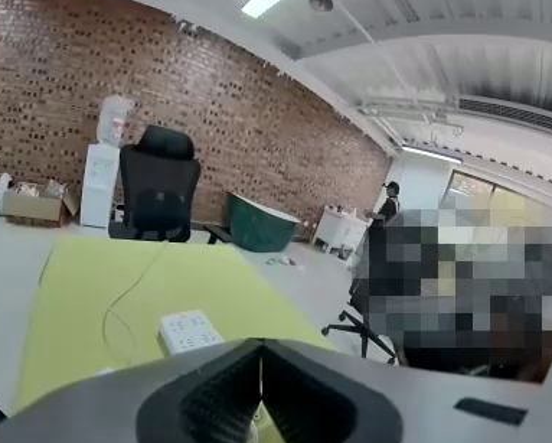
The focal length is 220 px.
(1) Distance from pixel (58, 191) to pixel (425, 93)?
1: 7.6 m 2: 4.5 m
Solution: 2
(2) In terms of distance to the camera, which is greater: pixel (437, 172) or pixel (425, 93)?
1: pixel (437, 172) 2: pixel (425, 93)
Solution: 1
(3) Out of pixel (170, 104) and pixel (261, 103), which one is the farther away?
1: pixel (261, 103) 2: pixel (170, 104)
Solution: 1
(4) Distance from pixel (437, 172) to pixel (170, 104)?
1: 9.6 m 2: 5.1 m 3: 2.6 m 4: 18.4 m
Solution: 2
